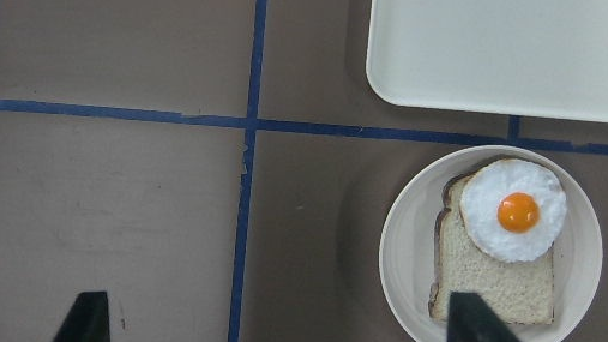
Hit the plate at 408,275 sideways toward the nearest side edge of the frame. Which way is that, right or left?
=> right
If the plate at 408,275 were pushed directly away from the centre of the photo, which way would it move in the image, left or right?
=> right
